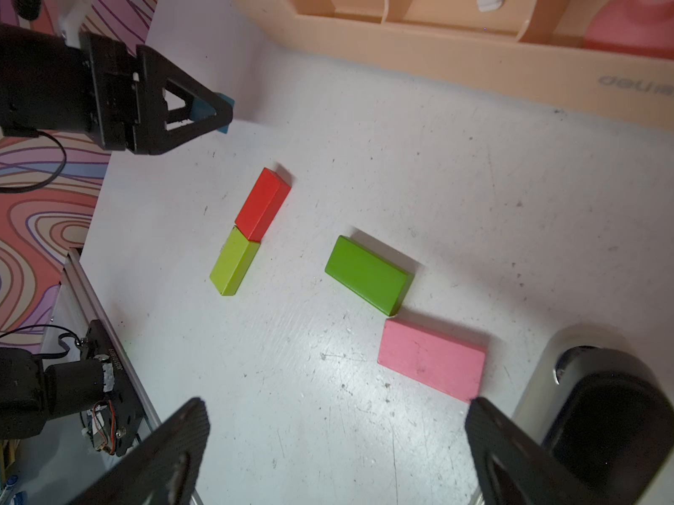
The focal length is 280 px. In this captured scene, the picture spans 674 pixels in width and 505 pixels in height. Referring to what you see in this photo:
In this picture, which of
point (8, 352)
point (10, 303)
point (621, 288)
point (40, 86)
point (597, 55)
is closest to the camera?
point (597, 55)

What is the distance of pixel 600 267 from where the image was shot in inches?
5.64

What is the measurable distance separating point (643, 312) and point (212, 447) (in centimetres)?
34.5

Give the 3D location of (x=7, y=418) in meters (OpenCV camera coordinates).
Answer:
(-0.345, 0.162, 0.301)

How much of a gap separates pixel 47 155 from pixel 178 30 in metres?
0.290

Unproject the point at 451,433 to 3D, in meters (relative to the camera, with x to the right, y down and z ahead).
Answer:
(0.070, 0.104, 0.172)

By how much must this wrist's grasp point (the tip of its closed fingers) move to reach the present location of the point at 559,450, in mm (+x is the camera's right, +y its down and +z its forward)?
(78, 16, 6)

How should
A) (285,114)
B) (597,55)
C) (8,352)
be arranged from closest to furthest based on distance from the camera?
(597,55) < (285,114) < (8,352)

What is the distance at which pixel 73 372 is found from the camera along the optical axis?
0.359 metres

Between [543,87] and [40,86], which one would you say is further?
[40,86]

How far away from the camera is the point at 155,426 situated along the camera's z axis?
32.9 cm

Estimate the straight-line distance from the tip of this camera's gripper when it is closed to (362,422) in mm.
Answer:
127

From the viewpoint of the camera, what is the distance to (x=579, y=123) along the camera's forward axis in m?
0.154

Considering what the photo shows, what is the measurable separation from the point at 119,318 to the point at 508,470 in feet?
1.643

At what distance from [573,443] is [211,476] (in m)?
0.310

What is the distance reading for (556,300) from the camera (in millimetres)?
151

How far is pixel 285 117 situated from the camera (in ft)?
0.909

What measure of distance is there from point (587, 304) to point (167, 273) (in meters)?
0.407

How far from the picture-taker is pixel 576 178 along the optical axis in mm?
152

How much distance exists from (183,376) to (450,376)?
29.3 cm

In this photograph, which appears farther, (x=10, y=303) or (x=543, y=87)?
(x=10, y=303)

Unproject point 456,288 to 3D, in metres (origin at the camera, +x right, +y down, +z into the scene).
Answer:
(0.076, 0.021, 0.180)

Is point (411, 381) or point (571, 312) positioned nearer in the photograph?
point (571, 312)

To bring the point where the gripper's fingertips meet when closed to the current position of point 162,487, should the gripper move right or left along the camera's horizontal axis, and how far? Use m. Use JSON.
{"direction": "left", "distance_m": 0.048}

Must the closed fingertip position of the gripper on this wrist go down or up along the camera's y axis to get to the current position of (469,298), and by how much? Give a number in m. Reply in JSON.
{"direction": "up", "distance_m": 0.024}

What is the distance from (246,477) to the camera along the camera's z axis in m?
0.256

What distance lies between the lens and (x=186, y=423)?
83 mm
